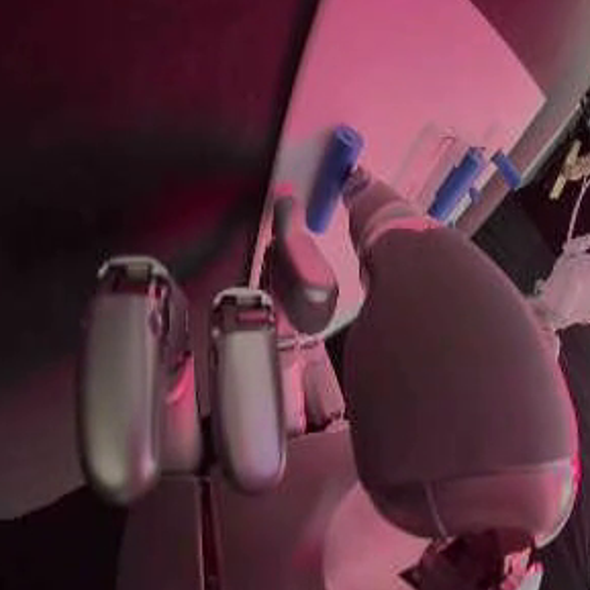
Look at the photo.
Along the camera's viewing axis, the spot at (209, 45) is 7.0 cm out.
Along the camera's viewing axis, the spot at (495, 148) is 24.9 cm out.
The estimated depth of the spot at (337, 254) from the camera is 22.4 cm.
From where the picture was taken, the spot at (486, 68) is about 13.3 cm away.
